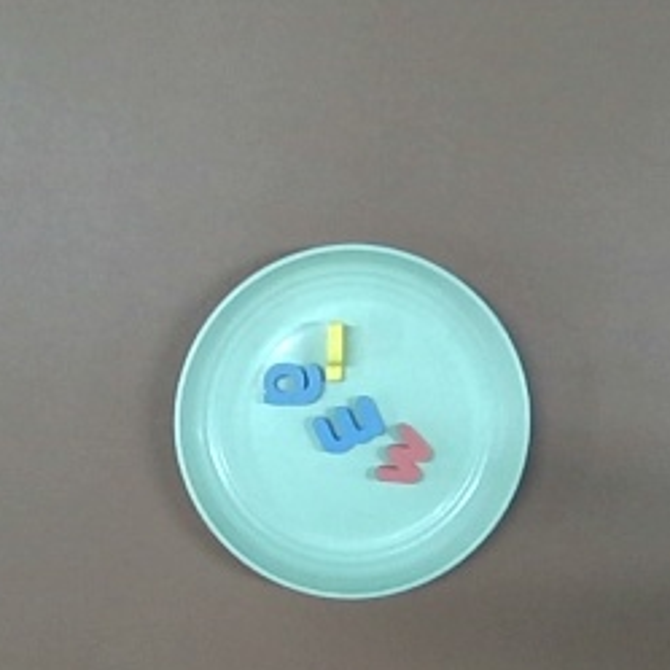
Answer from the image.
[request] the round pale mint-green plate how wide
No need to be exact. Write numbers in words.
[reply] twenty centimetres
